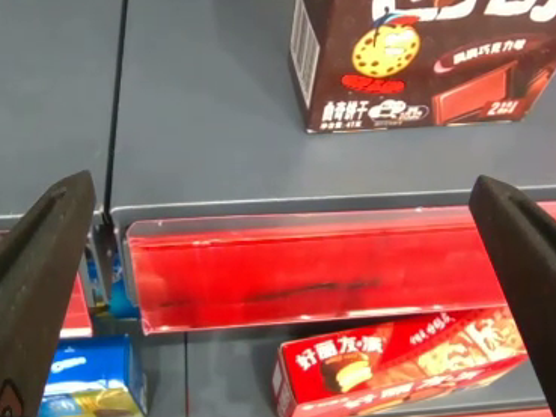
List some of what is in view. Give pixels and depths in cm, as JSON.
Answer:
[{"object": "red rail", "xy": [374, 258], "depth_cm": 17.5}, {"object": "brown box", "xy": [449, 24], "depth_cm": 15.6}]

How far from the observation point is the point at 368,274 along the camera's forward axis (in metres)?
0.18

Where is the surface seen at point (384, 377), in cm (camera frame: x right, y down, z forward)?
(9.1, 14.5, 42.6)

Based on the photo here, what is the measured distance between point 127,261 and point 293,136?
0.253 ft

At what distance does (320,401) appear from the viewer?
41.4 cm

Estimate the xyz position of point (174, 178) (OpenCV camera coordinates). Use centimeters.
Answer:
(-3.8, -1.1, 17.4)

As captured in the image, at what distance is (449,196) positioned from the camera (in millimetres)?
179

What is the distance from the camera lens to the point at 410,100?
0.594 ft

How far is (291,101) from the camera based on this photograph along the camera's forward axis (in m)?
0.20

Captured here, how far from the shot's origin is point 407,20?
0.15 m

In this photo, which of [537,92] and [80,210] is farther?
[537,92]

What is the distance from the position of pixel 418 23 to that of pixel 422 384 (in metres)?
0.37

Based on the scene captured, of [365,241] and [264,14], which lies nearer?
[365,241]

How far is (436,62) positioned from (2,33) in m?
0.18

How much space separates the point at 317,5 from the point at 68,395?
368 mm

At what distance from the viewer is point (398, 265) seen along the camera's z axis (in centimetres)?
17.8

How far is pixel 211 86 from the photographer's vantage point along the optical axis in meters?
0.20

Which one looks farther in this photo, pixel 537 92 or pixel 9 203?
pixel 537 92
